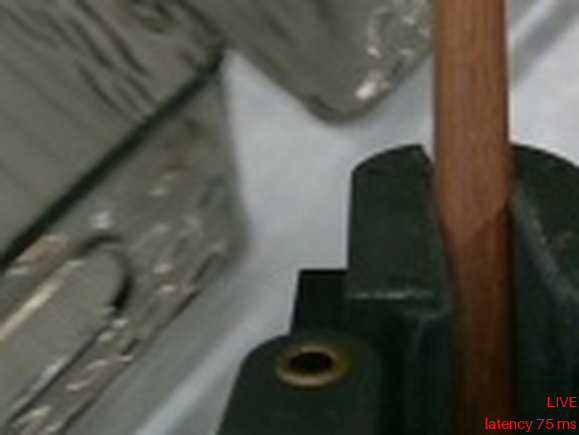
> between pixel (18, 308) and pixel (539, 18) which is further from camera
pixel (539, 18)
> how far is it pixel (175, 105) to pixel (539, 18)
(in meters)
0.14 m
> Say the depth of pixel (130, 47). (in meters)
0.19 m
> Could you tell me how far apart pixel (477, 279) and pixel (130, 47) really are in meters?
0.12 m
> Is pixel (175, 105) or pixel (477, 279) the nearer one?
pixel (477, 279)
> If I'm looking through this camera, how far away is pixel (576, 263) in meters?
0.08 m
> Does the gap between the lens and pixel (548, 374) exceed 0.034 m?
yes
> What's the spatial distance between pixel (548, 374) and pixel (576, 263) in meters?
0.01 m
